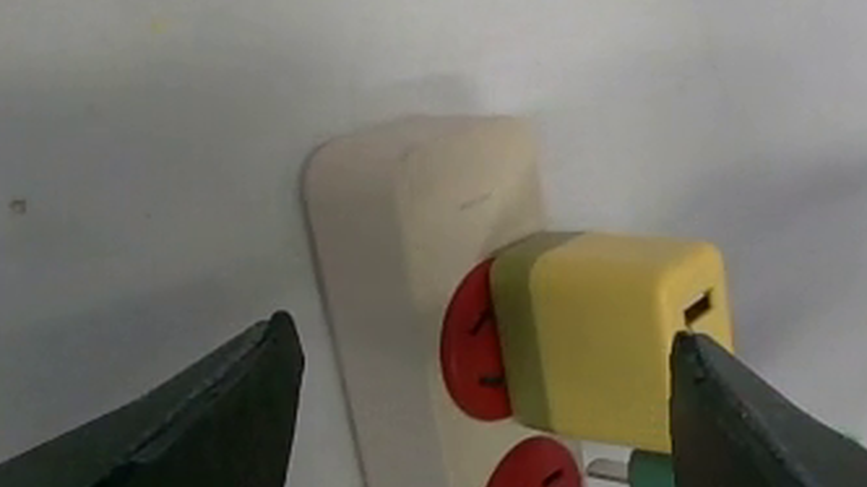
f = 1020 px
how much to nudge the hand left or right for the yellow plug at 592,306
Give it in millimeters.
Right 19mm
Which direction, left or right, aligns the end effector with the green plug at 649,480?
Right
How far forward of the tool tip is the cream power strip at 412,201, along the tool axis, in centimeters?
5.5cm
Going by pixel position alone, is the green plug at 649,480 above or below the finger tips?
Below
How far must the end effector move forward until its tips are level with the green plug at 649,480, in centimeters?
1.5cm
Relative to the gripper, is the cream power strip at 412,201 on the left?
Yes
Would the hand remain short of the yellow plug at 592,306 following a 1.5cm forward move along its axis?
Yes
